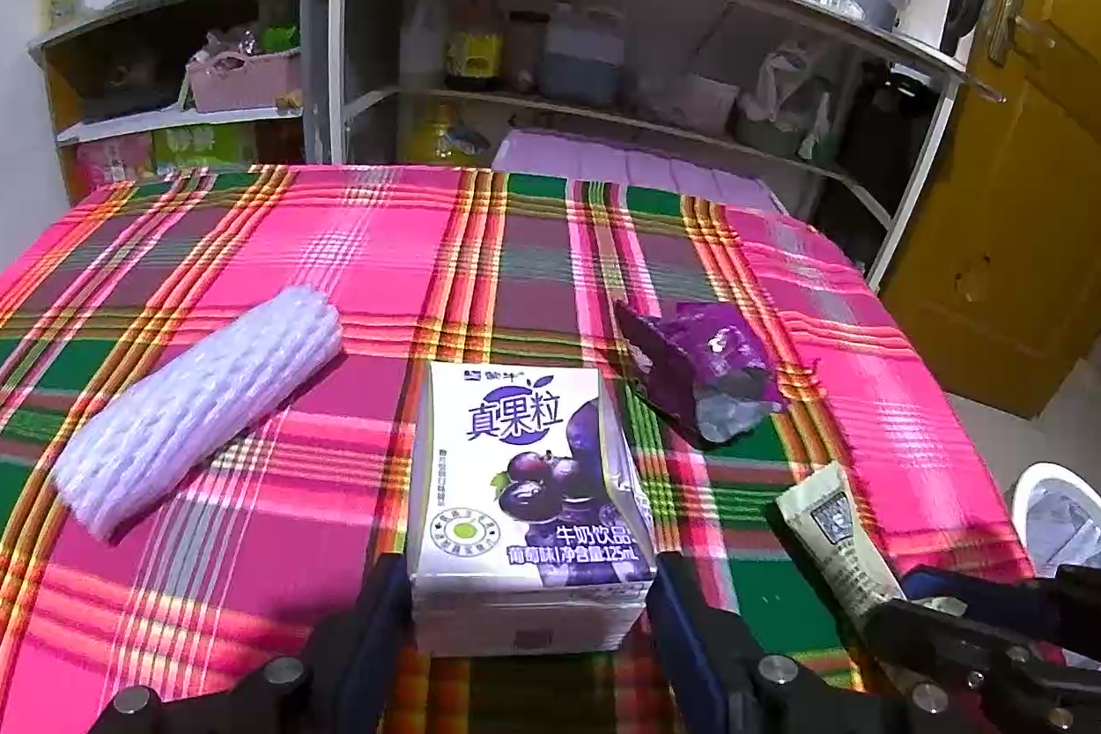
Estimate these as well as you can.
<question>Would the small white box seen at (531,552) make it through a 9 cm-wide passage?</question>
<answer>Yes.</answer>
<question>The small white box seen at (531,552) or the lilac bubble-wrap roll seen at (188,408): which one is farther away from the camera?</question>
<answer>The lilac bubble-wrap roll.</answer>
